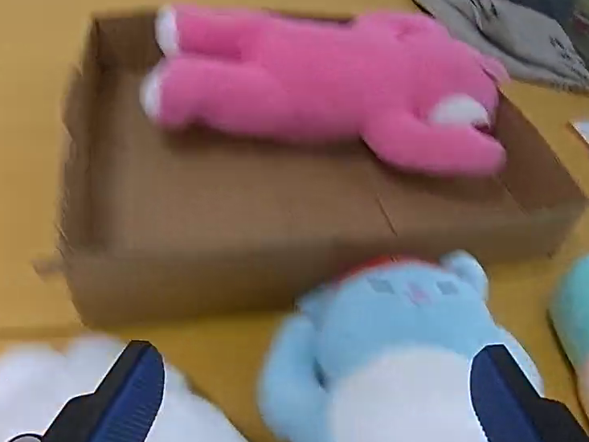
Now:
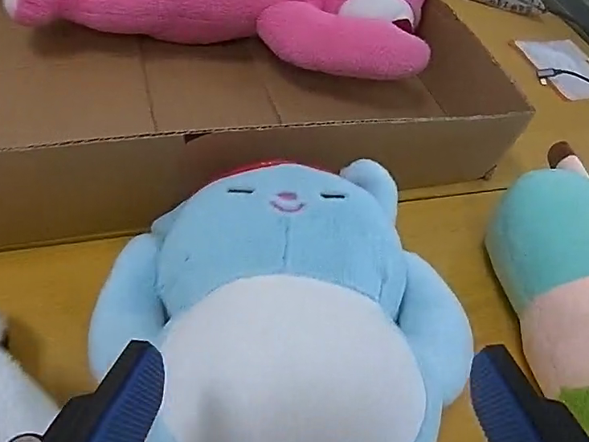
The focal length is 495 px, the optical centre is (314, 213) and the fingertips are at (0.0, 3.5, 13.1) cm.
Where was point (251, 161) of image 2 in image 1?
[372, 256]
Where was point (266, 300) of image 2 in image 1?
[400, 366]
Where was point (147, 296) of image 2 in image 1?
[315, 364]
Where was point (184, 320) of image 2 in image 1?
[342, 382]
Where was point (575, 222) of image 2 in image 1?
out of view
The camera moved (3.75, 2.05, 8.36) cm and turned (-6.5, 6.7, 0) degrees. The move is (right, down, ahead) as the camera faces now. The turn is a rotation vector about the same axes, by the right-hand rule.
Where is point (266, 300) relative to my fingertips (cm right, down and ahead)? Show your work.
In image 1: (400, 366)
Lens distortion: too large to triangulate
Depth ≈ 16.9 cm
Right of the camera = (x − centre x) × depth ÷ focal length = (266 − 314) × 16.9 ÷ 495 = -1.6 cm
Down from the camera = (y − centre y) × depth ÷ focal length = (300 − 213) × 16.9 ÷ 495 = 3.0 cm
From the fingertips = (right, down, depth) − fingertips = (-1.6, 3.0, 16.9) − (0.0, 3.5, 13.1) = (-1.6, -0.5, 3.8) cm
Between the fingers? no
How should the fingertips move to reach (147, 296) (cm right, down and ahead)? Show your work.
In image 1: (315, 364)
Lens distortion: too large to triangulate
Depth ≈ 19.6 cm
Right of the camera ≈ -7.0 cm
Down from the camera ≈ 3.5 cm
From the fingertips = (right, down, depth) − fingertips = (-7.0, 3.5, 19.6) − (0.0, 3.5, 13.1) = (-7.0, 0.0, 6.5) cm
Between the fingers? no
